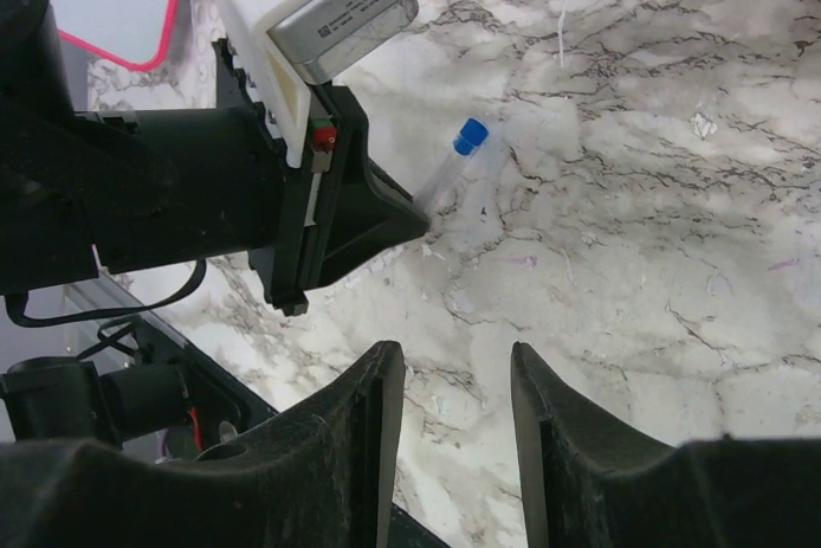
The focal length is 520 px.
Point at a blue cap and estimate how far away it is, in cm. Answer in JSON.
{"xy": [472, 135], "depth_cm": 26.9}
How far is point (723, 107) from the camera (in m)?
0.208
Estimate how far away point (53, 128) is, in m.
0.120
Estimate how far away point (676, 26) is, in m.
0.214
